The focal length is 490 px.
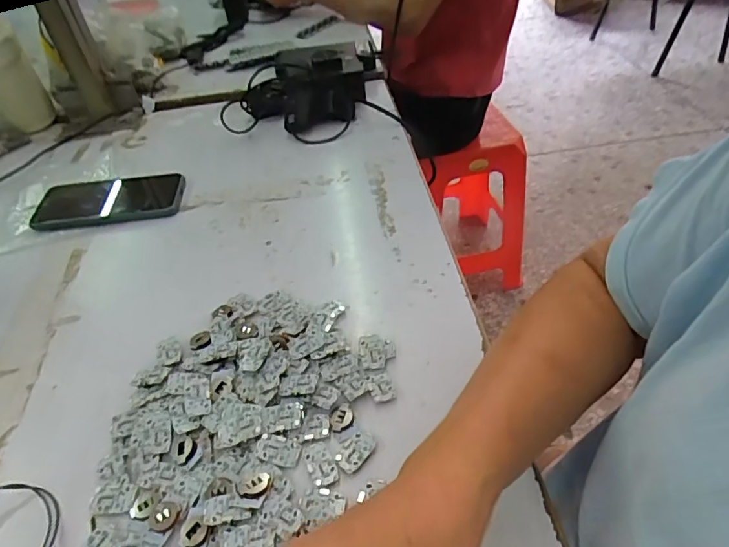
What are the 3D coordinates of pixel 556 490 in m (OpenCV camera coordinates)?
(0.133, 0.150, 0.342)

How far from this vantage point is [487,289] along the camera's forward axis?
1.459 meters

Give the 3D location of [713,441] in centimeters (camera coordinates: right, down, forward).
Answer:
(14.3, 6.9, 20.2)

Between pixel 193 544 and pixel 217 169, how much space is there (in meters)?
0.412

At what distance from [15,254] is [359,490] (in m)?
0.437

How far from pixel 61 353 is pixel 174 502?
0.190 metres

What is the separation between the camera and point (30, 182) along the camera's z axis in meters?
0.606

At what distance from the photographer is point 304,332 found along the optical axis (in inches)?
15.57

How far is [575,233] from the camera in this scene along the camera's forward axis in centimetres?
165.4

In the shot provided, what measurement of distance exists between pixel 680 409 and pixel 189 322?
0.362 meters

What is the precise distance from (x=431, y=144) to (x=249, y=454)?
976 mm

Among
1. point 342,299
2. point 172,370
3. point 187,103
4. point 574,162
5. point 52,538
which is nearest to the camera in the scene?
point 52,538

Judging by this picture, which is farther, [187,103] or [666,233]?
[187,103]

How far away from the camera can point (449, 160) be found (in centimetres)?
110.3

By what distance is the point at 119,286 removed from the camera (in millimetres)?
471

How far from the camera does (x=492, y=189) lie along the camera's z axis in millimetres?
1679

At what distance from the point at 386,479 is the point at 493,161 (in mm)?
1002

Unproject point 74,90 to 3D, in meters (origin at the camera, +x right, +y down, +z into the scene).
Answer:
(-0.399, -0.252, 0.679)

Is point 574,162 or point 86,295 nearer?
point 86,295

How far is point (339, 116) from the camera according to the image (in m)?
0.652

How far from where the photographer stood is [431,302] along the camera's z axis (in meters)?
0.433

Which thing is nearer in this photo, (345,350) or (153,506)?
(153,506)

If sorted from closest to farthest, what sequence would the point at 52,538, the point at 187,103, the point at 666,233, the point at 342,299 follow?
the point at 666,233 → the point at 52,538 → the point at 342,299 → the point at 187,103
